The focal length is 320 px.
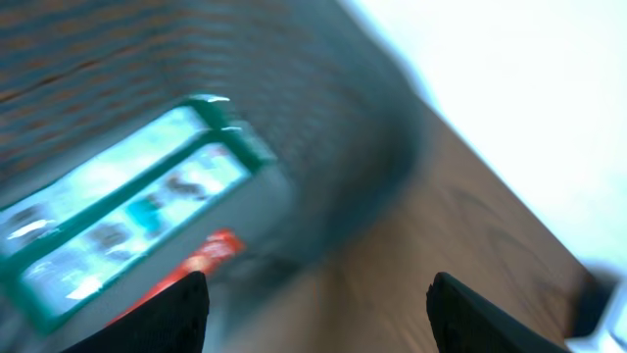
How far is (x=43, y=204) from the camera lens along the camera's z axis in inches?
13.80

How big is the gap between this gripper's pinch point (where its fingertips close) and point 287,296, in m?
0.351

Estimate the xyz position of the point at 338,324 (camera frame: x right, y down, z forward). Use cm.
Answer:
(3.0, 19.8, 42.7)

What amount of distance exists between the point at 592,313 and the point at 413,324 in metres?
0.323

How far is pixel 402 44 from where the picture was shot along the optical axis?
58.8 cm

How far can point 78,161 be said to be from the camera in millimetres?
373

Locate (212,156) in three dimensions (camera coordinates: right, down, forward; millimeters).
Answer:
(-137, -27, 419)

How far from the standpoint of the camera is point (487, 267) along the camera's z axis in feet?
1.697

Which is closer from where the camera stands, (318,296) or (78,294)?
(78,294)

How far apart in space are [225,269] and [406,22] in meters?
0.498

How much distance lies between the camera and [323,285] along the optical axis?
0.439 meters

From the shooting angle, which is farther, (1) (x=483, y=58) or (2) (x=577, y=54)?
(1) (x=483, y=58)

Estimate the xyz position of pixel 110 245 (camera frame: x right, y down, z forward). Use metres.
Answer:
(-0.231, 0.077, 0.354)

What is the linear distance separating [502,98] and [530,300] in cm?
33.3

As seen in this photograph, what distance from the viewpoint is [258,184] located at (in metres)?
0.426

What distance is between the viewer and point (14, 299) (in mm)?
319

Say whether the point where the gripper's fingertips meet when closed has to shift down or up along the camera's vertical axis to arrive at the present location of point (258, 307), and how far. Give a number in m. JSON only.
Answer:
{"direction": "down", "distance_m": 0.128}

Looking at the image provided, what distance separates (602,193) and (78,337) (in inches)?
27.79

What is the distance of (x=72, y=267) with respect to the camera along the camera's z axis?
338 mm

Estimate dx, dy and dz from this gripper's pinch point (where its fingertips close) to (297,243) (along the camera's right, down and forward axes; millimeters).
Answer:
(-23, 54, 323)

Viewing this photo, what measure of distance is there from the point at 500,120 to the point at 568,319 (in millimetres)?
351

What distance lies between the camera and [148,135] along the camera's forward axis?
0.405 metres

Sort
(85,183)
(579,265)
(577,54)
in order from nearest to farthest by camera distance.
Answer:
(85,183) → (577,54) → (579,265)

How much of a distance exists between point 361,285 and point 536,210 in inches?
14.64

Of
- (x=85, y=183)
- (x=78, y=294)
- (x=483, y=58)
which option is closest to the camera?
(x=78, y=294)

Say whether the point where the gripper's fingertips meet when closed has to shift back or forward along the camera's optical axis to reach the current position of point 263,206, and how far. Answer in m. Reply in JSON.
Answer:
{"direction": "forward", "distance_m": 0.324}
